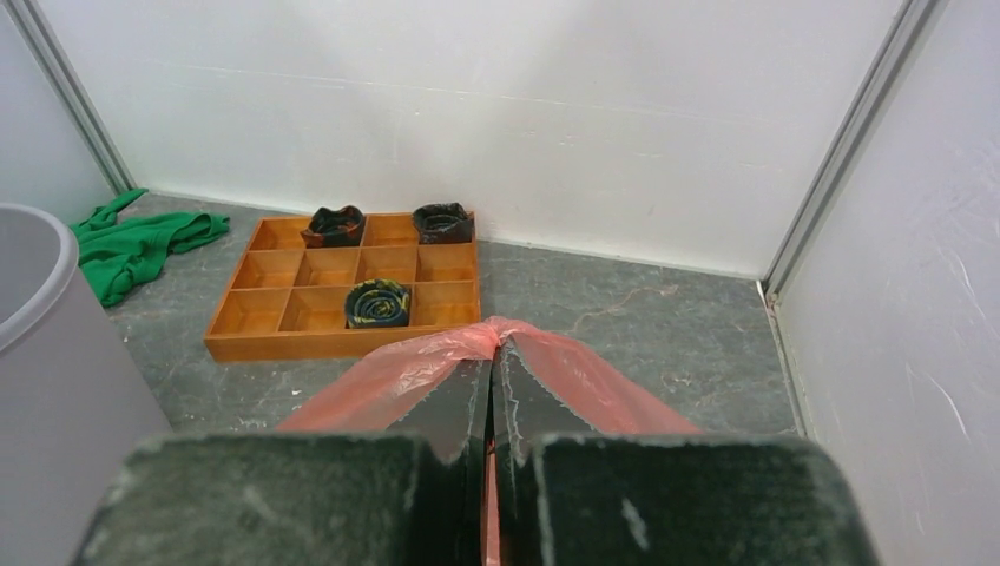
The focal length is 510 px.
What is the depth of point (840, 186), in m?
0.67
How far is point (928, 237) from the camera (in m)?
0.49
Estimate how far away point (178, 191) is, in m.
0.96
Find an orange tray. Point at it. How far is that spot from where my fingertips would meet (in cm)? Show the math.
Where the fingertips would meet: at (492, 342), depth: about 15.0 cm
Orange tray: at (280, 321), depth: about 65.7 cm
Forward = object depth - fingertip depth = 65.7 - 15.0 = 50.7 cm
Right of the fingertips: about -27.9 cm
Down from the fingertips: about 3.0 cm
Total distance = sqrt(forward^2 + right^2 + down^2) = sqrt(50.7^2 + (-27.9)^2 + 3.0^2) = 57.9 cm
